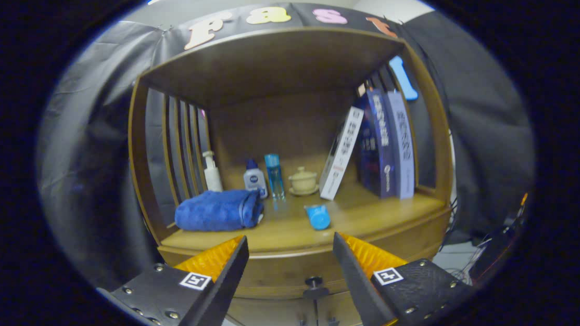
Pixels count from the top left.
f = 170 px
Q1. What's the camera depth reading for the white-and-blue bottle @ [254, 179]? Give it in cm. Digits only.
A1. 47.4

Q2. What's the z-distance of the folded blue towel @ [218, 211] from the camera? Give it in cm. Digits only.
A2. 26.9

Q3. Distance of the tall blue bottle @ [275, 175] relative to the spot at [418, 94]? Give it in cm. Digits only.
A3. 83.1

